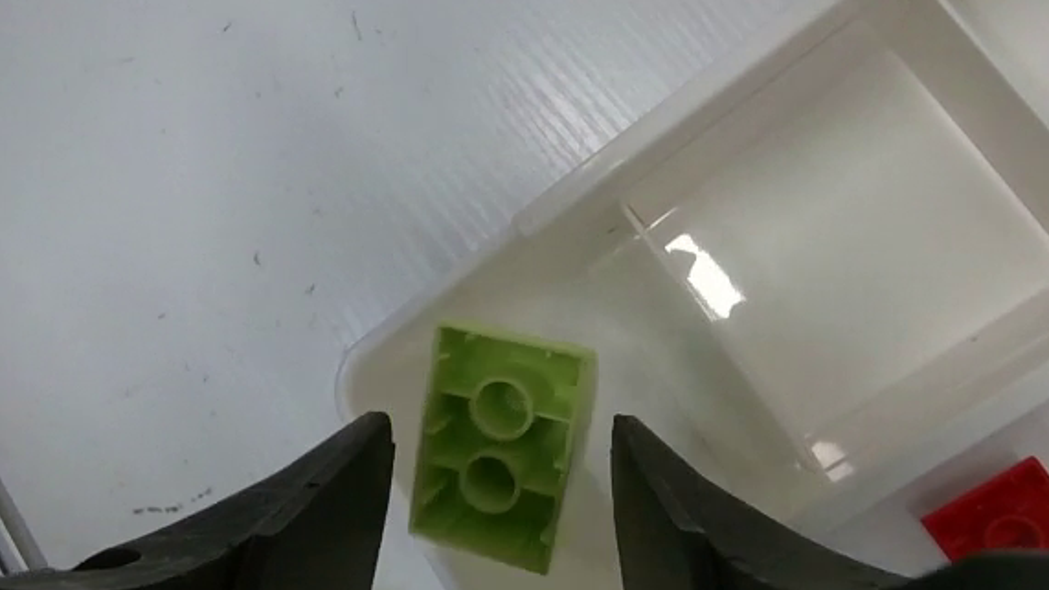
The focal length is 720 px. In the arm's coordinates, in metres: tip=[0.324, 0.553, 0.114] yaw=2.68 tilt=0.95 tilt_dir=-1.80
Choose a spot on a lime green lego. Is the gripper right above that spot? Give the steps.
Lime green lego: at (502, 443)
Spot straight below the gripper: (498, 429)
Gap right in the picture ≈ 0.006 m
Gap up in the picture ≈ -0.001 m
Picture right, in the arm's axes = (cos(yaw), sin(yaw)) = (cos(2.68), sin(2.68)) = (-0.895, 0.445)
Picture up, in the arm's axes = (-sin(yaw), cos(yaw)) = (-0.445, -0.895)
Move = gap right · picture right + gap up · picture up = 0.006 · (-0.895, 0.445) + (-0.001) · (-0.445, -0.895) = (-0.005, 0.004) m
New position = tip + move = (0.324, 0.553) + (-0.005, 0.004) = (0.319, 0.557) m
Length of the move = √((-0.005)² + 0.004²) = 0.006 m
Lined up (within 0.02 m)? 0.006 < 0.02, so yes
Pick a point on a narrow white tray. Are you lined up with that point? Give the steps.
Narrow white tray: at (840, 250)
Spot straight below the gripper: (498, 429)
Gap right in the picture ≈ 0.073 m
Gap up in the picture ≈ 0.045 m
Picture right, in the arm's axes = (cos(yaw), sin(yaw)) = (cos(2.68), sin(2.68)) = (-0.895, 0.445)
Picture up, in the arm's axes = (-sin(yaw), cos(yaw)) = (-0.445, -0.895)
Move = gap right · picture right + gap up · picture up = 0.073 · (-0.895, 0.445) + 0.045 · (-0.445, -0.895) = (-0.085, -0.008) m
New position = tip + move = (0.324, 0.553) + (-0.085, -0.008) = (0.239, 0.545) m
Length of the move = √((-0.085)² + (-0.008)²) = 0.085 m
Lined up (within 0.02 m)? 0.085 ≥ 0.02, so no
